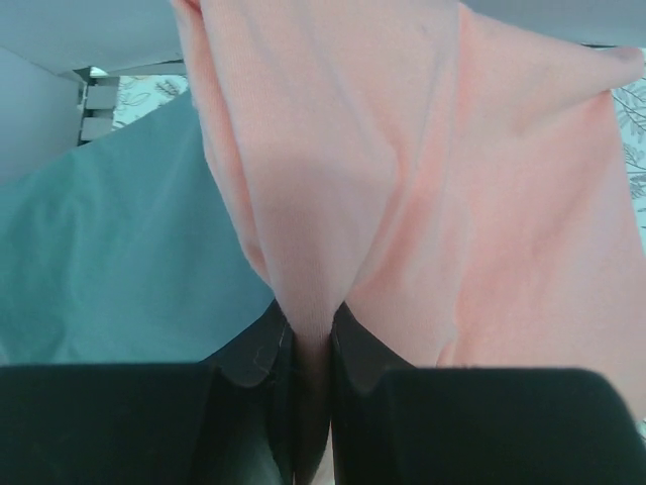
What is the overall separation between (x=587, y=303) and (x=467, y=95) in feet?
0.40

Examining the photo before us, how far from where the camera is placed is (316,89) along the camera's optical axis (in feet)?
0.46

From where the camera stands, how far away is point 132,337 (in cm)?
26.8

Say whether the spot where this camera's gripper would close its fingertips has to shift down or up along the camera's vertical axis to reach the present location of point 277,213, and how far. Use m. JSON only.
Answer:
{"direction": "up", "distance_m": 0.027}

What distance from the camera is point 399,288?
6.81 inches

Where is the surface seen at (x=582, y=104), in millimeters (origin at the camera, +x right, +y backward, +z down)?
(143, -208, -75)

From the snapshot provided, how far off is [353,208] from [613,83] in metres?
0.17

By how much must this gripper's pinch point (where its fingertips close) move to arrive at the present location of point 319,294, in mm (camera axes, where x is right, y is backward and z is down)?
(3, 39, -5)

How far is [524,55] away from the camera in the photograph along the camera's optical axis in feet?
0.62

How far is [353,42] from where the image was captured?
152mm

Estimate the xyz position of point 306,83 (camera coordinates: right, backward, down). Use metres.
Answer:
(-0.003, -0.137, -0.056)

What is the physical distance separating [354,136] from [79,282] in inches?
9.21

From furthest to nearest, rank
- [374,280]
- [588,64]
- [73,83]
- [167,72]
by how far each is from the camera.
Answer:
[73,83] → [167,72] → [588,64] → [374,280]

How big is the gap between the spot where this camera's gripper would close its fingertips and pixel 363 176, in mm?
49

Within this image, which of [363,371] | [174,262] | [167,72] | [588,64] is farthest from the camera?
[167,72]

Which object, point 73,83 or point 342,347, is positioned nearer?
point 342,347

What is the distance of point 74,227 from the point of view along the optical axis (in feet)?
0.92

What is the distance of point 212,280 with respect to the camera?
0.818ft

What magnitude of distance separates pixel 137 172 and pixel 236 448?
258 mm

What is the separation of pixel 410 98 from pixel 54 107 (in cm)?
34.2

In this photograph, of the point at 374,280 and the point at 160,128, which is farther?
the point at 160,128

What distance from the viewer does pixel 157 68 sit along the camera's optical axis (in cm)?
33.0

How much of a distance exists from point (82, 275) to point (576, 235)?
1.028 feet

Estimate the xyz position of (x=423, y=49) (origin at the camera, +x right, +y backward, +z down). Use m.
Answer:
(0.047, -0.171, -0.085)

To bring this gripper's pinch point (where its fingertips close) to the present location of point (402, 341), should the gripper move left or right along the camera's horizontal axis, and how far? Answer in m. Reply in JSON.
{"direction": "right", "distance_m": 0.039}

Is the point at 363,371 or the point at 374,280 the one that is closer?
the point at 363,371

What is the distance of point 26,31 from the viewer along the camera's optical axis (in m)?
0.30
